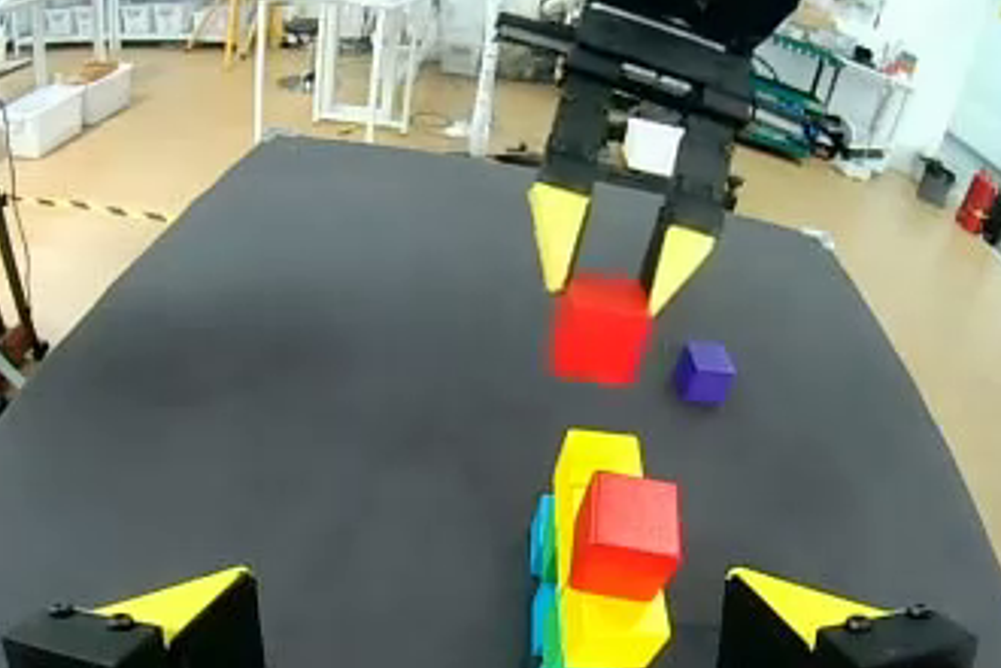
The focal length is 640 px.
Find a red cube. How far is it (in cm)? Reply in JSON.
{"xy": [626, 557], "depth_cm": 18.9}
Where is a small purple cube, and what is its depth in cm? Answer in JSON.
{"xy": [708, 374], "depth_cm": 42.0}
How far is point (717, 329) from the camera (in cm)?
50.8
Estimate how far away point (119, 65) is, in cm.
259.2
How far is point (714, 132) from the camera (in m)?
0.236
